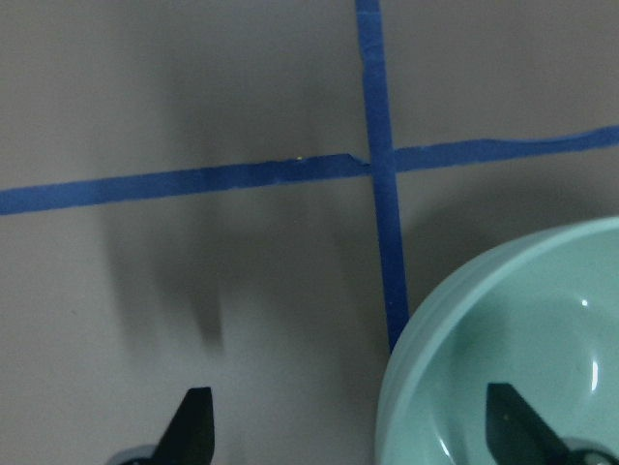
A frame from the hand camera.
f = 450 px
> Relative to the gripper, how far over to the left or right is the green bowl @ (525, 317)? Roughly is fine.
Should be 74 millimetres right.
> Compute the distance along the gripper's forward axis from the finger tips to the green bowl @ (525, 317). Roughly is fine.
25 millimetres in the pointing direction.
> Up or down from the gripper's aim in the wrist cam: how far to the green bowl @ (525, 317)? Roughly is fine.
21 millimetres up relative to the gripper axis.
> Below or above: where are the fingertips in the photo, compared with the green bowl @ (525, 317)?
The fingertips appear below the green bowl @ (525, 317) in the photo.
